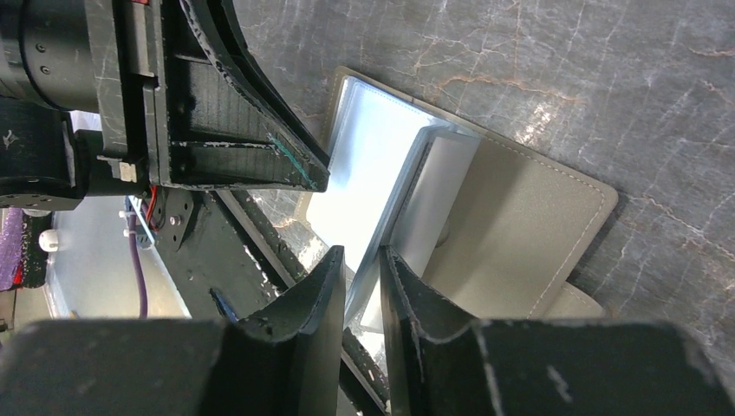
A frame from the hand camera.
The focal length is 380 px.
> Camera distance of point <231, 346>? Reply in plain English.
Point <231, 346> sits 1.4 in from the camera.
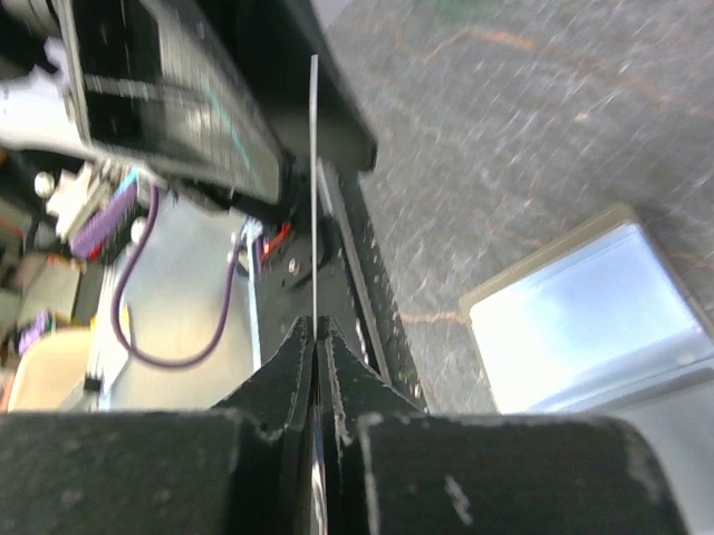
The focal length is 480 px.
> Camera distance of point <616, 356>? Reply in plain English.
Point <616, 356> sits 8.8 in from the camera.
